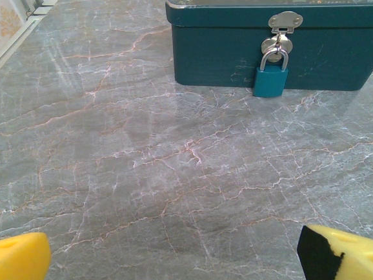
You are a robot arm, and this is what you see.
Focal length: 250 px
Moving forward 10 cm along where it's aimed, does the hand stay short of the silver hasp @ [283, 21]?
A. No
B. Yes

B

How far is the fingertip position from the tiny teal-blue padlock @ [270, 80]?
A. 16.9 cm
B. 11.9 cm
C. 24.0 cm

A

quick check: the silver hasp @ [283, 21] left or right of the tool tip
A. left
B. right

B

Does the end effector need a leftward or rightward shift to align with the dark teal box @ [225, 48]?
A. left
B. right

B

how far do I still have to push forward to be even with the dark teal box @ [225, 48]
A. 15.0 cm
B. 23.7 cm

A

